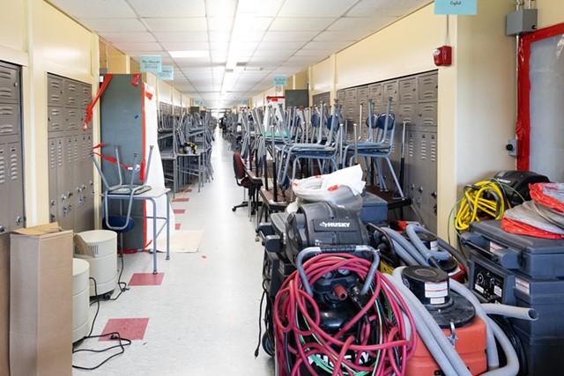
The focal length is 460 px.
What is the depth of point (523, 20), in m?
3.71
